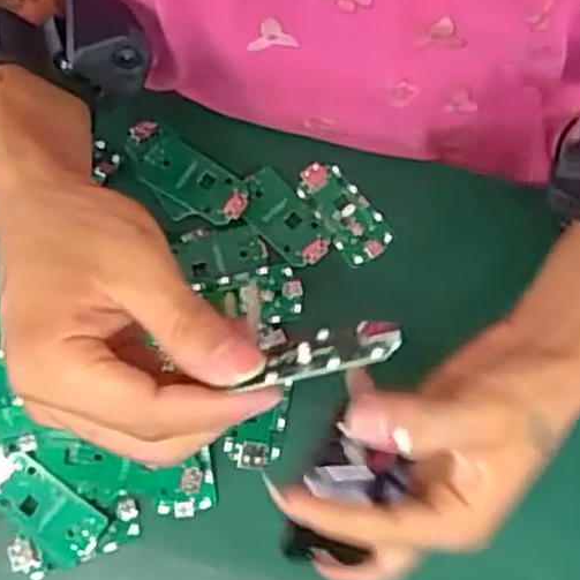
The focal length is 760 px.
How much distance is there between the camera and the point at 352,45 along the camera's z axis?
32.9 centimetres

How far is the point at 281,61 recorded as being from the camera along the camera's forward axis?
1.183 ft

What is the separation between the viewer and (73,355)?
25.0 cm

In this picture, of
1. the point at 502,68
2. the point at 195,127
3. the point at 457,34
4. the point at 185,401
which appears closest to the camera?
the point at 185,401

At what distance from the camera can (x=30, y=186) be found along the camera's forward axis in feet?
0.94

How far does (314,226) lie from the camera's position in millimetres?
429

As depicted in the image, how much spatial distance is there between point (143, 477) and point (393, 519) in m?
0.15

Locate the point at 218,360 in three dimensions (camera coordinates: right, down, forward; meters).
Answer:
(-0.023, 0.024, 0.257)

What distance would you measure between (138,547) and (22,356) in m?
0.17

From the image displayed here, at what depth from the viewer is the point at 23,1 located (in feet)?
1.20

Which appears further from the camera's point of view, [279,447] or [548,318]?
[279,447]

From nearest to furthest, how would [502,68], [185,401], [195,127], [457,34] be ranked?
[185,401]
[457,34]
[502,68]
[195,127]

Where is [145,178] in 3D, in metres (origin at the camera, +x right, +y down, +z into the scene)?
(-0.081, -0.063, 0.439)

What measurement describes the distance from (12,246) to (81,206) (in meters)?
0.03

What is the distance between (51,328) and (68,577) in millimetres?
190

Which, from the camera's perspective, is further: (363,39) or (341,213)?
(341,213)

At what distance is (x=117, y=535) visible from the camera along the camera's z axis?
15.37 inches

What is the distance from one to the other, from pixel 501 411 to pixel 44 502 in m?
0.24

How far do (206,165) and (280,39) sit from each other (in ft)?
0.37

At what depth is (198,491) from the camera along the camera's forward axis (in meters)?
0.39

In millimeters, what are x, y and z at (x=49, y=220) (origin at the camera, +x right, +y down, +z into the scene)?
(-84, -24, 276)

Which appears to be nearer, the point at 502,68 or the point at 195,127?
the point at 502,68

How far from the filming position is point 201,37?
353 millimetres
